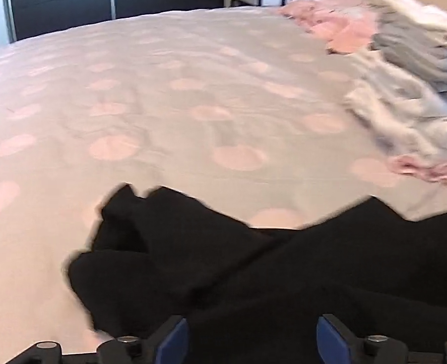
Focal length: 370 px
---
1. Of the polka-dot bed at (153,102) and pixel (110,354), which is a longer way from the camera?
The polka-dot bed at (153,102) is more distant.
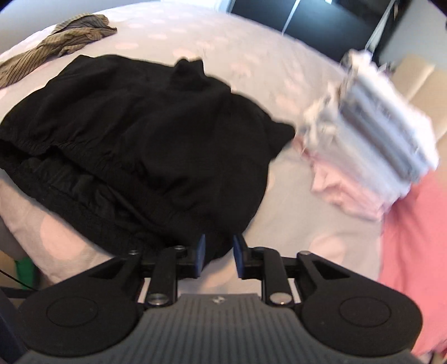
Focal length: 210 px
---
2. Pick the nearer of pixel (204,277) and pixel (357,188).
Pixel (204,277), I think.
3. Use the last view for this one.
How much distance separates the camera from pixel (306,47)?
Roughly 115.7 centimetres.
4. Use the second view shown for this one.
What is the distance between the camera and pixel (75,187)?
Around 20.6 centimetres.
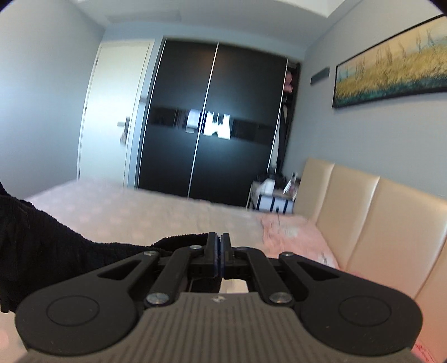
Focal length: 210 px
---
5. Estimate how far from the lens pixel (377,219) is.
74.8 centimetres.
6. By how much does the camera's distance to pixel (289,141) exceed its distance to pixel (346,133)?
About 128.1 centimetres further away.
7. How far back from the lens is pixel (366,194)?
Roughly 85.7 centimetres from the viewpoint.
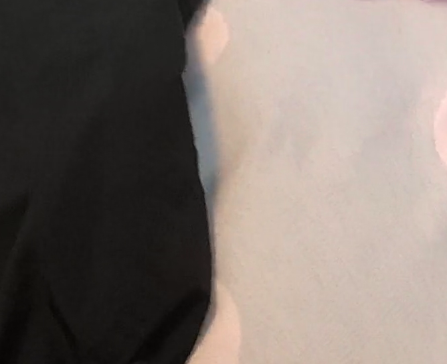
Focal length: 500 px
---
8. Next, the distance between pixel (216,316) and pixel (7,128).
Around 9.9 centimetres, point to point.
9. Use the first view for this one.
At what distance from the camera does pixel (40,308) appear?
Looks like 28.8 centimetres.
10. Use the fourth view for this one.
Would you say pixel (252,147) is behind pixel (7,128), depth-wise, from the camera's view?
Yes.
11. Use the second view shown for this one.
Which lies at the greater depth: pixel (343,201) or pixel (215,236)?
Pixel (343,201) is the farther one.
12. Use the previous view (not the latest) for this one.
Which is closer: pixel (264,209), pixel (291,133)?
Pixel (264,209).
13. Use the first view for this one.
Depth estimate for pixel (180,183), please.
43.8 centimetres, roughly.
